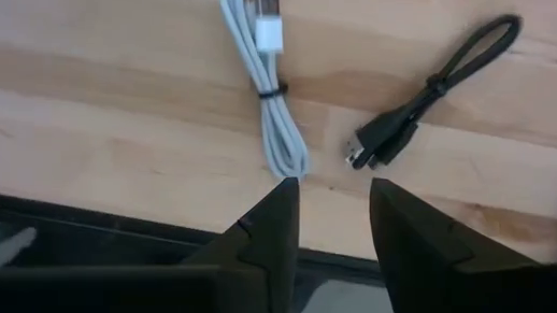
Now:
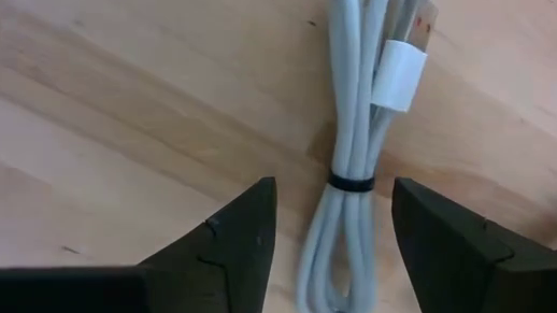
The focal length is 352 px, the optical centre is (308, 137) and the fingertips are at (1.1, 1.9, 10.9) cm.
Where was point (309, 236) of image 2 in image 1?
[262, 131]
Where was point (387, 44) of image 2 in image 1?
[255, 22]
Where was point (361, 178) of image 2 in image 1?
[270, 89]
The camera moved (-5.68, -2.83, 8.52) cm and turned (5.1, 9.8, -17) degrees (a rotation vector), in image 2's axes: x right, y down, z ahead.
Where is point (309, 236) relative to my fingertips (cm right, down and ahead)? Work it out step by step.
Match in image 1: (262, 131)
Lens distortion: small
With the camera's turn undone = (262, 131) rotated by (-5.1, -9.8, 17) degrees = (199, 140)
Parallax in x = 199 - 309 = -110 px
Pixels from centre = 199 - 308 = -109 px
Depth = (focal length * move right - pixels from centre * move ahead) / parallax = (352 * (-5.68) - (-109) * 8.52) / (-110) = (-1999.36 - (-928.68)) / (-110) = -1070.68 / (-110) = 9.7 cm
Right of the camera = (x - centre x) * depth / focal length = (309 - 308) * 9.7 / 352 = 0.0 cm
Down from the camera = (y - centre y) * depth / focal length = (236 - 137) * 9.7 / 352 = 2.7 cm
Offset = (right, down, depth) - fingertips = (0.0, 2.7, 9.7) - (1.1, 1.9, 10.9) = (-1.1, 0.8, -1.2) cm
Between the fingers? yes
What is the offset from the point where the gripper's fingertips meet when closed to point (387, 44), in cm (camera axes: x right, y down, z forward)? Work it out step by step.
Match in image 1: (255, 22)
Lens distortion: small
With the camera's turn undone = (255, 22) rotated by (-5.1, -9.8, 17) degrees = (227, 33)
Parallax in x = 227 - 387 = -160 px
Pixels from centre = 227 - 308 = -81 px
Depth = (focal length * move right - pixels from centre * move ahead) / parallax = (352 * (-5.68) - (-81) * 8.52) / (-160) = (-1999.36 - (-690.12)) / (-160) = -1309.24 / (-160) = 8.2 cm
Right of the camera = (x - centre x) * depth / focal length = (387 - 308) * 8.2 / 352 = 1.8 cm
Down from the camera = (y - centre y) * depth / focal length = (44 - 137) * 8.2 / 352 = -2.2 cm
Offset = (right, down, depth) - fingertips = (1.8, -2.2, 8.2) - (1.1, 1.9, 10.9) = (0.7, -4.1, -2.7) cm
Between the fingers? no
